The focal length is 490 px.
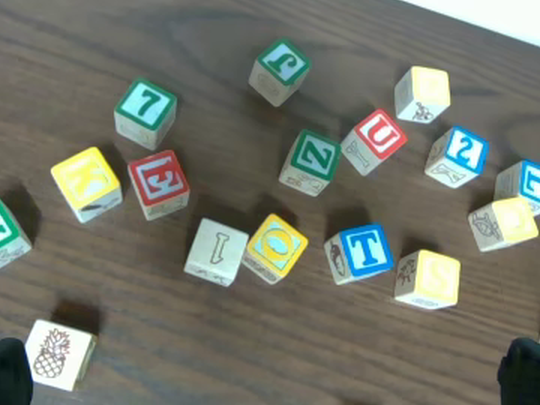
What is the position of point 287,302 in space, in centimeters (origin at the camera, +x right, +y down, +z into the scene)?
(1.1, 6.5, 31.8)

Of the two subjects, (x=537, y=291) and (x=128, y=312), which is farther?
(x=537, y=291)

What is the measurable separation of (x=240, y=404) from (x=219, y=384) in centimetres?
1.7

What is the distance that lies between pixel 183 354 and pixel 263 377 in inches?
2.00

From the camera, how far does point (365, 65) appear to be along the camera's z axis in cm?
39.4

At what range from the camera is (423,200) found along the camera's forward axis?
367mm

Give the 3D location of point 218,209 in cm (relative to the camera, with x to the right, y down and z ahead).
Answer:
(-3.5, 0.4, 32.8)

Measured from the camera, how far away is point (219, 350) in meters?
0.300

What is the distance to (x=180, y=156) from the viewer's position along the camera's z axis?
333mm

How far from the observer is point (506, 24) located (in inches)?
17.10

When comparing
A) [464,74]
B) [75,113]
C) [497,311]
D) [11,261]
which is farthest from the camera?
[464,74]

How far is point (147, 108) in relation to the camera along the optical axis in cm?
30.6

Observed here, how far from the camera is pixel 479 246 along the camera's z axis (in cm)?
36.3

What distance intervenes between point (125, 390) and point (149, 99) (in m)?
0.177

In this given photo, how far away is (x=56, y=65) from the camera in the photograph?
0.334 meters

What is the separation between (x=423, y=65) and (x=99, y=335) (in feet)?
1.062

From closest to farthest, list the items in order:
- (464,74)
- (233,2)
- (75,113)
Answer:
(75,113) < (233,2) < (464,74)

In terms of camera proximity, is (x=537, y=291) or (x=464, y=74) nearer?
(x=537, y=291)

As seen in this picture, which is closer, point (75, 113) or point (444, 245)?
point (75, 113)

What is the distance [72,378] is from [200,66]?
0.226m

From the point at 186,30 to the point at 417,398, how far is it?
306 millimetres

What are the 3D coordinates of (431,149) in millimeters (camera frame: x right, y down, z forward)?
(125, -42, 380)

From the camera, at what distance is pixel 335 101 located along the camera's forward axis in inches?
14.83
